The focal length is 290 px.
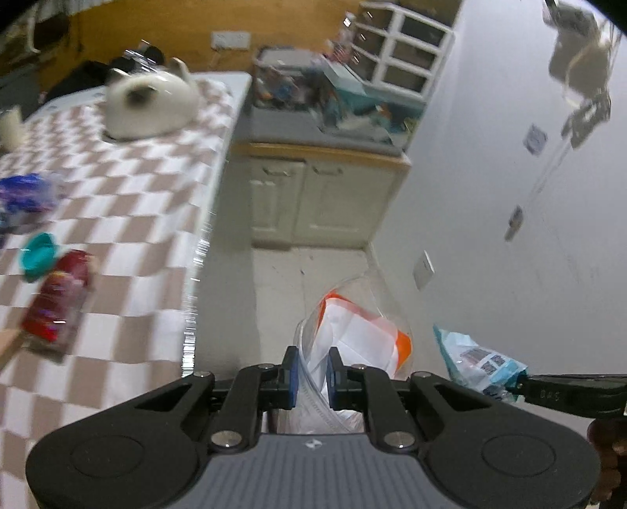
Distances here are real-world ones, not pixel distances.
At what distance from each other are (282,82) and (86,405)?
1.05 meters

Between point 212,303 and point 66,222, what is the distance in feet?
0.68

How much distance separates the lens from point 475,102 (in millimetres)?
563

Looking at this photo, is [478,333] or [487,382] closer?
[487,382]

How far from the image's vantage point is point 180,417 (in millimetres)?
64

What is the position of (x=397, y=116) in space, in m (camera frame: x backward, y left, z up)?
(-0.820, -0.279, 0.558)

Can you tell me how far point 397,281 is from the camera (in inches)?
41.08

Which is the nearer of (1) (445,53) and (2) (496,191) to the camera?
(2) (496,191)

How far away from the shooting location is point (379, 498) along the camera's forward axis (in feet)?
0.14

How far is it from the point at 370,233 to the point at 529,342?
2.829 feet

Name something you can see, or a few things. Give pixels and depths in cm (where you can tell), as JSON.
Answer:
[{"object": "purple wrapper", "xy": [24, 196]}, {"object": "checkered table", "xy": [118, 219], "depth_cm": 25.5}, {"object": "clear plastic bag", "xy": [361, 333]}, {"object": "cream cabinet", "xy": [314, 200], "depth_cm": 104.4}, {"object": "teal cap", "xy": [37, 257]}, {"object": "red packet", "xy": [55, 298]}]

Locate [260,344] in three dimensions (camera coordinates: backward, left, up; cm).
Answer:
(-98.8, 18.0, -20.2)

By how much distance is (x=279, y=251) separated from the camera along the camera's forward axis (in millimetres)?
1235

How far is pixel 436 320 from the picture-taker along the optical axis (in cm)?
79.6

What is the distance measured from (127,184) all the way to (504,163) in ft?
2.32

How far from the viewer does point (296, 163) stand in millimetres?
888

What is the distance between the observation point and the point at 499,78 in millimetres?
454

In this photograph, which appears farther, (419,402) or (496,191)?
(496,191)
